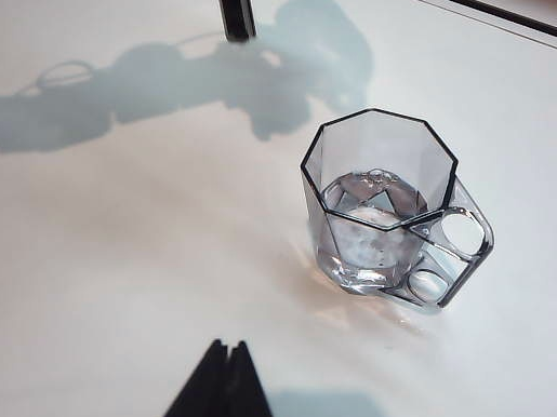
Relative to my fingers, the mug at (380, 199) is on my right.
The remaining forward travel before the fingers are even with the mug at (380, 199) is 221 mm.
